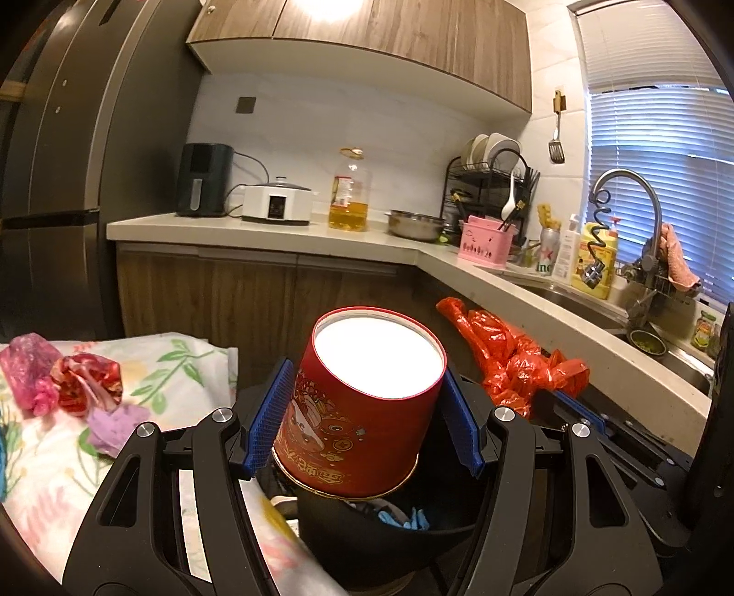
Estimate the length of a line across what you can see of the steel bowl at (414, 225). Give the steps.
True span ≈ 23.5 cm
Opposite edges: (388, 222), (441, 231)
Span in the image = √((441 − 388)² + (231 − 222)²) = 54 px
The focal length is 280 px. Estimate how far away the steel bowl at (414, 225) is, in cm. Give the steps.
Distance from the camera = focal length × true span / span in the image = 280 × 23.5 / 54 = 121.9 cm
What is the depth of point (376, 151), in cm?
123.3
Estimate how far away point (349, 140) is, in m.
1.190
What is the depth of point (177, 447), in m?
0.062
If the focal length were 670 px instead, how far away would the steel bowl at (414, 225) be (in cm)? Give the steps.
Distance from the camera = focal length × true span / span in the image = 670 × 23.5 / 54 = 291.6 cm
